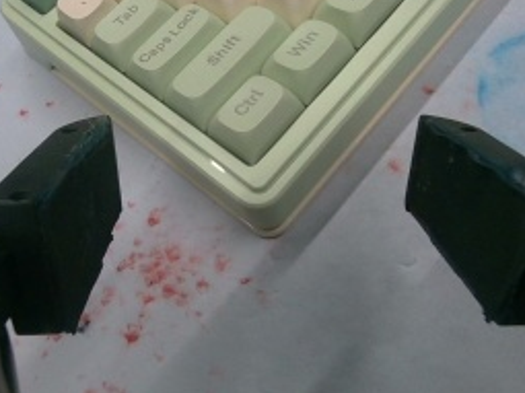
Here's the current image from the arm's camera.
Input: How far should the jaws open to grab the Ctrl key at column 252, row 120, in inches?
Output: about 0.9 inches
